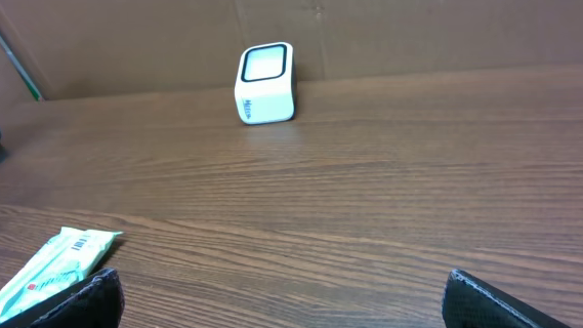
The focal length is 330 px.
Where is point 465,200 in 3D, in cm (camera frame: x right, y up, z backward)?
(17.0, -3.6, -32.8)

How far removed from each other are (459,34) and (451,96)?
0.116 metres

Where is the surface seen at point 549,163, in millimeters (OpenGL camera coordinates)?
(266, 0, -348)

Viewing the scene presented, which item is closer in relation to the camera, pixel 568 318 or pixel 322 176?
pixel 568 318

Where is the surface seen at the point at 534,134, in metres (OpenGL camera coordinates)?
(0.282, 0.034, -0.392)

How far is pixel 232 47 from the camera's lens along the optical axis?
0.657 metres

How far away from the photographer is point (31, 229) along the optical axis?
419mm

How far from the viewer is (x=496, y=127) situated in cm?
41.6

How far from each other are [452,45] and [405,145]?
24.1 cm

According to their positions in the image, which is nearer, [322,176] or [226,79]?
[322,176]

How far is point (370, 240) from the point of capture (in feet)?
1.017

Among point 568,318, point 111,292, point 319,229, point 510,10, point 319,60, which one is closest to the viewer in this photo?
point 111,292

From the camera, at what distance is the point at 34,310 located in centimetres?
6.7

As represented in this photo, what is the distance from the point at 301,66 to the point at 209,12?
7.97 inches

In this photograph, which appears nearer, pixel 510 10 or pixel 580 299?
pixel 580 299

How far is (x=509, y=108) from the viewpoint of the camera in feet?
1.458

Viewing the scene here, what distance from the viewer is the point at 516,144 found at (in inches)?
15.10

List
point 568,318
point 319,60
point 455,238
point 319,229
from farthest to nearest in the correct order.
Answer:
point 319,60
point 319,229
point 455,238
point 568,318

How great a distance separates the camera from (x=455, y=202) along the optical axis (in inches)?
12.92

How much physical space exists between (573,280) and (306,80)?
50.8 cm

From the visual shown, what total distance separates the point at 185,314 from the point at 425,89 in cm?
46.4

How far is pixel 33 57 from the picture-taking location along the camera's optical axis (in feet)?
2.740

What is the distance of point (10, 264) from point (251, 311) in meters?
0.307
